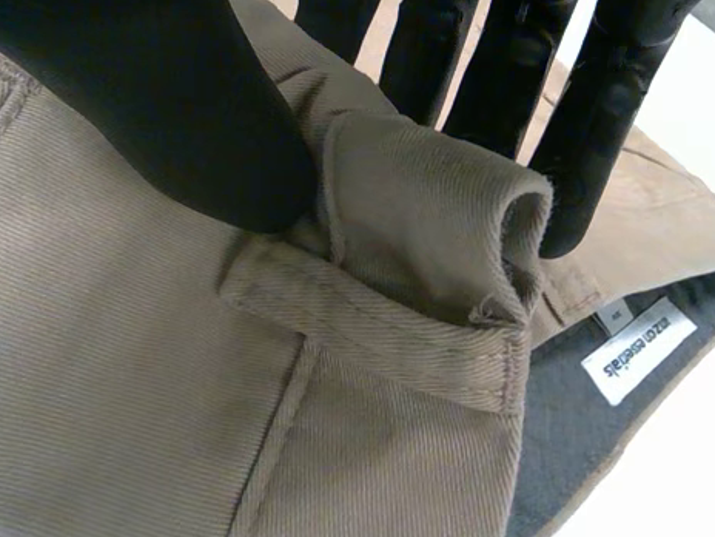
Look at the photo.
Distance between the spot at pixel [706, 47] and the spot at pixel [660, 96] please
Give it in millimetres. Approximately 139 mm
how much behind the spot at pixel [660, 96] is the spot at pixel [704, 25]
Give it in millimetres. Approximately 124 mm
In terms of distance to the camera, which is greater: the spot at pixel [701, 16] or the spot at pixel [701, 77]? The spot at pixel [701, 16]
